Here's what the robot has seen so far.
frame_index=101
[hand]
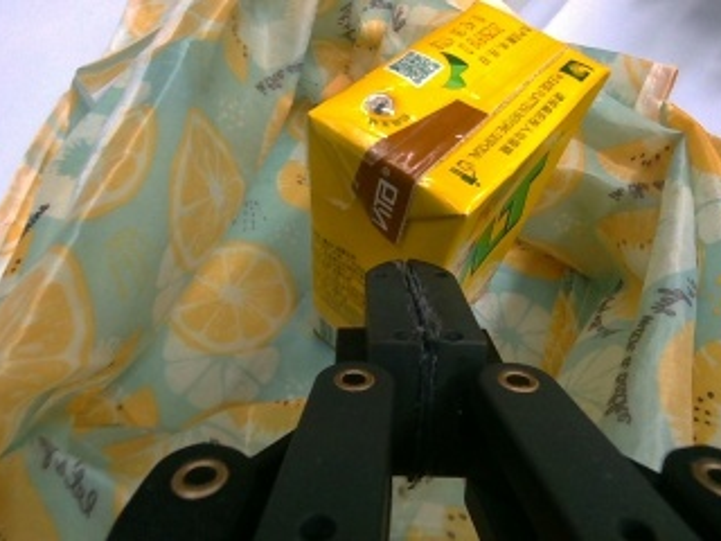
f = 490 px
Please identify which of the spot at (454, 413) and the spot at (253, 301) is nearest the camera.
The spot at (454, 413).
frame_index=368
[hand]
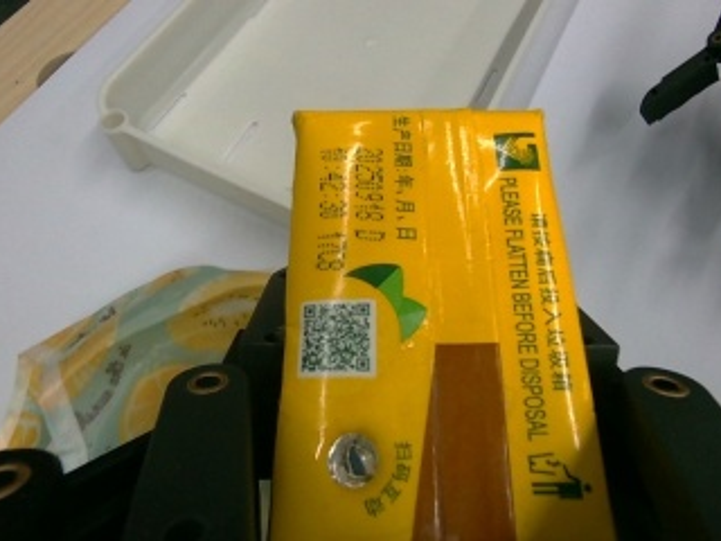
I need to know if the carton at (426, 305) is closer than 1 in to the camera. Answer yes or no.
No.
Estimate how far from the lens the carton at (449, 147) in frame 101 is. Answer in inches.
3.8 in.
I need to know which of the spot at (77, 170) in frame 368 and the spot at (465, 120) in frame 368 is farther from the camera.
The spot at (77, 170) in frame 368.
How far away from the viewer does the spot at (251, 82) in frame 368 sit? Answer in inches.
12.9 in.
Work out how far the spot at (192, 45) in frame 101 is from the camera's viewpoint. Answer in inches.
4.8 in.
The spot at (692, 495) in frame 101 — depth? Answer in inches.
2.1 in.
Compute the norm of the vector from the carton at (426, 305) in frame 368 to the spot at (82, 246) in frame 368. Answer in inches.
10.4 in.
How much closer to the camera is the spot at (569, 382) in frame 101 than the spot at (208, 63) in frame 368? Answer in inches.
7.2 in.
